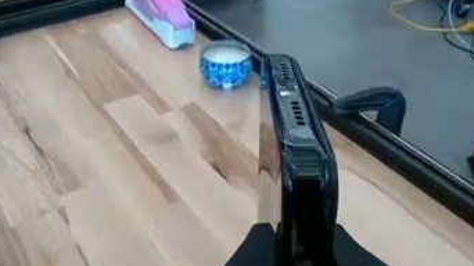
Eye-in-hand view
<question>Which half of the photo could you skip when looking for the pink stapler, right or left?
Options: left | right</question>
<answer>right</answer>
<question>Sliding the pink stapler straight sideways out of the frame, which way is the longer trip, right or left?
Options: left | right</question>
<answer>right</answer>
